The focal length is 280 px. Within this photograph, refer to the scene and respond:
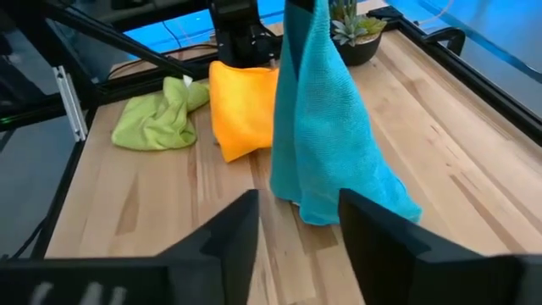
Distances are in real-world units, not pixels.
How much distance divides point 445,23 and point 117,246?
2.731 m

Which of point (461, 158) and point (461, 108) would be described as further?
point (461, 108)

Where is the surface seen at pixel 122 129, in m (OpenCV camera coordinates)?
(-0.293, -0.045, 0.519)

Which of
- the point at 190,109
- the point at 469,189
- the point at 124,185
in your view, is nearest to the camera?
the point at 469,189

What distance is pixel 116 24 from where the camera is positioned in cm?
80.8

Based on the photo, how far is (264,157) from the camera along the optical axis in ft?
1.469

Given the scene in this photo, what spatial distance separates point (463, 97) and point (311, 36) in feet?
1.360

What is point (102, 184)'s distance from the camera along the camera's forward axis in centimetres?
46.0

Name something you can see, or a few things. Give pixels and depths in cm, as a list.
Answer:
- hanging towel (326,127): 21.9 cm
- small plant (356,27): 50.8 cm

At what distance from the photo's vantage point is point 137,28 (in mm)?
861

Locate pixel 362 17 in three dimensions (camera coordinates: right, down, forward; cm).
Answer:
(17.0, -26.6, 53.3)

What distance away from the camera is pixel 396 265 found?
64 millimetres

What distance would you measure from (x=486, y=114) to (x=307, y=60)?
401 millimetres

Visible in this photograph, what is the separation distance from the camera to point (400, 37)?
2.031ft

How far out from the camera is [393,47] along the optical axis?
599mm

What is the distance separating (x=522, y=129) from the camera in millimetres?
409

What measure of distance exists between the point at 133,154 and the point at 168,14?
55.5 centimetres

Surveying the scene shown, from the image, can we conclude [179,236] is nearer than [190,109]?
Yes
